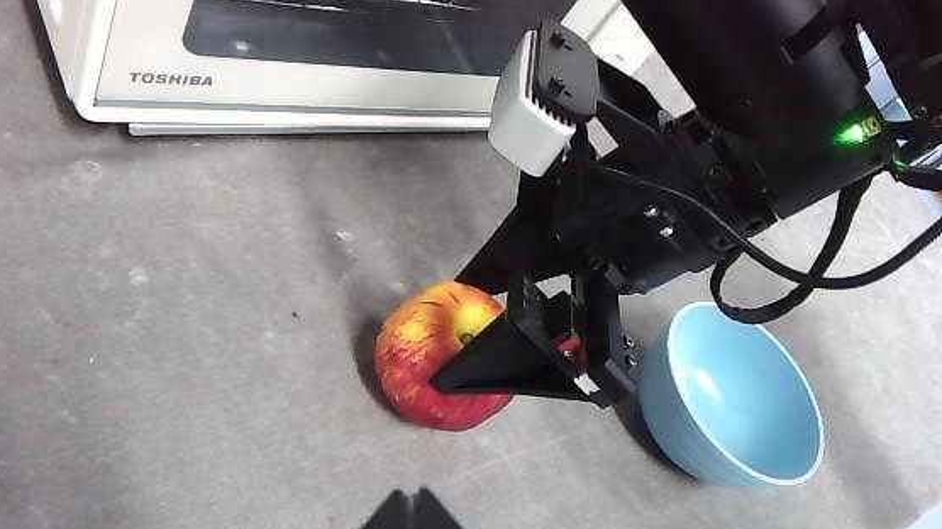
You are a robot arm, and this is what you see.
To be horizontally centred in the photo, the bowl seen at 729,407 would need to move left.
Going from the apple seen at 439,319 to the bowl seen at 729,407 in camera left/right, up/down and forward/back terms: 7.9 inches right, 2.3 inches down and 5.8 inches forward.
